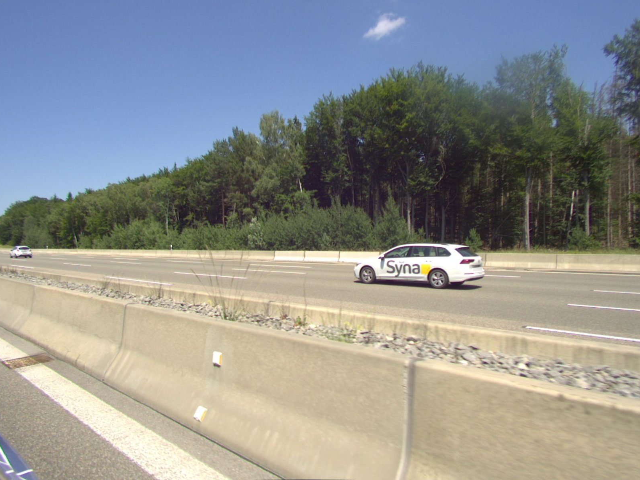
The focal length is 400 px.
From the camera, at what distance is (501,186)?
56.9 meters

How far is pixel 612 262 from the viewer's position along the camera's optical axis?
63.7ft

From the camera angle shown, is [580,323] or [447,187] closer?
[580,323]

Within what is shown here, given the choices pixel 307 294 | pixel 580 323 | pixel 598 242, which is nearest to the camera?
pixel 580 323

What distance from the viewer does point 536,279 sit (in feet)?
36.8

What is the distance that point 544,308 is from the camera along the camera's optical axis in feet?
30.0

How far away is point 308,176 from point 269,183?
8121 millimetres

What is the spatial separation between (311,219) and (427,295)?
45110 millimetres

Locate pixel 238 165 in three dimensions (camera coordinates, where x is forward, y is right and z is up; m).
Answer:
(68.48, -14.08, 12.61)

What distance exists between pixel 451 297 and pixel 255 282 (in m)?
7.78

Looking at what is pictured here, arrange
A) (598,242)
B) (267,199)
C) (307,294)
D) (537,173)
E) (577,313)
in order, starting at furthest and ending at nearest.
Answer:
(267,199)
(537,173)
(598,242)
(307,294)
(577,313)

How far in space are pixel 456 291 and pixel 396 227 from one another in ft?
114

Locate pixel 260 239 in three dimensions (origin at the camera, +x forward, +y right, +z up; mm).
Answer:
(59211, -8908, 138)

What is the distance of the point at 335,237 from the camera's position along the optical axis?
2115 inches

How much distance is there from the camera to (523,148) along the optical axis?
46083 millimetres

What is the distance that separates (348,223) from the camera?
5055 centimetres

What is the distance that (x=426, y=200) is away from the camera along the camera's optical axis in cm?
6198

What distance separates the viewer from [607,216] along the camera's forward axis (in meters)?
52.7

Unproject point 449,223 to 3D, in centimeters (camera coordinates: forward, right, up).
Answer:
(6775, 2167, 273)

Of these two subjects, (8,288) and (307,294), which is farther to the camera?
(307,294)

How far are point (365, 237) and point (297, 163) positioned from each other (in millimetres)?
22963

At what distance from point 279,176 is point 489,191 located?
32.7 m

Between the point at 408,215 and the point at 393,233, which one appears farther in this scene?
the point at 408,215
